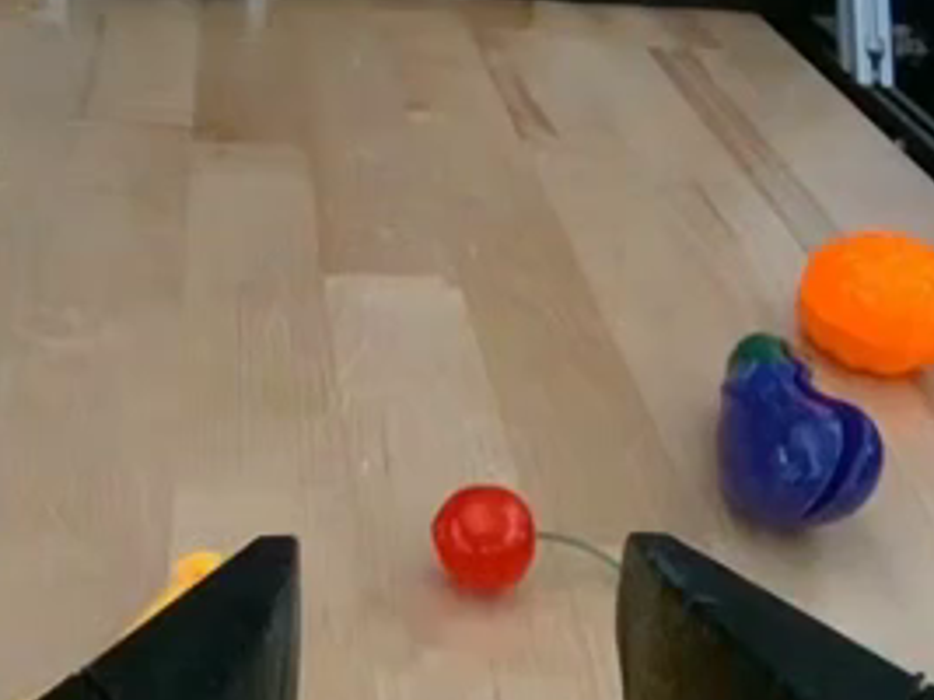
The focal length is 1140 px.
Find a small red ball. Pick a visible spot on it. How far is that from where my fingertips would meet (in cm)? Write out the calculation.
Where the fingertips would meet: pixel (462, 587), depth ~ 11.0 cm
Small red ball: pixel (480, 523), depth ~ 26.6 cm
Forward = object depth - fingertip depth = 26.6 - 11.0 = 15.6 cm
Right of the fingertips ~ 1.9 cm
Down from the fingertips ~ 1.2 cm
Distance = sqrt(forward**2 + right**2 + down**2) = sqrt(15.6**2 + 1.9**2 + 1.2**2) = 15.8 cm
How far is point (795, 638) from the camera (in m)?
0.08
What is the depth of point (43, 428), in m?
0.31
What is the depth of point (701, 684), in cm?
8.3
